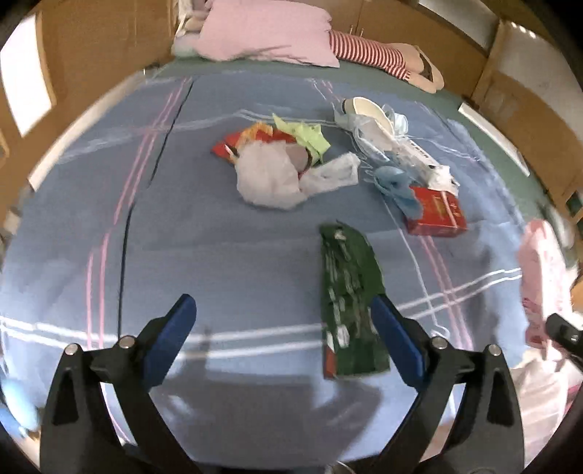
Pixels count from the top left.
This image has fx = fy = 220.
Input: So how far away from us is the green snack wrapper seen at column 349, row 302 in this picture (m)?
Output: 0.164
Input: What's the distance between the red box seen at column 437, row 214 and the white crumpled bag seen at column 269, row 178 (m)?
Output: 0.200
Input: How far is the blue striped blanket seen at column 218, row 237 from the light green wrapper seen at column 306, row 135 (m)?
Output: 0.136
Input: How far are the green snack wrapper seen at column 349, row 302 and the white bowl seen at column 368, row 109 from each other (m)?
Output: 0.239
